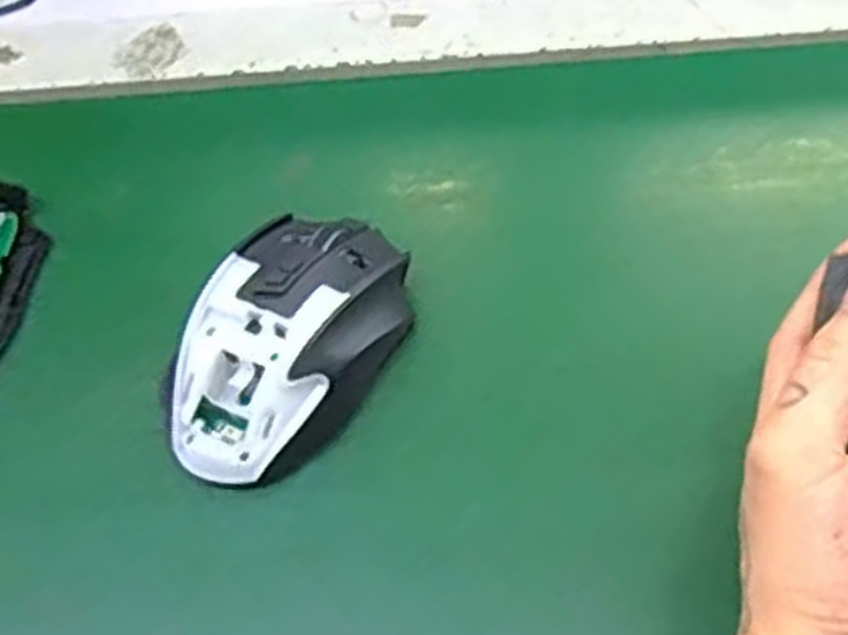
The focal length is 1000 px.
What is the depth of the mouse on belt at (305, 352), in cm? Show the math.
Edge pixels: (366, 223), (195, 479)
Actual size ≈ 11.9 cm
Apparent size = sqrt((366 - 195)^2 + (479 - 223)^2) = 308 px
Distance = focal length * actual size / apparent size = 1000 * 11.9 / 308 = 38.6 cm
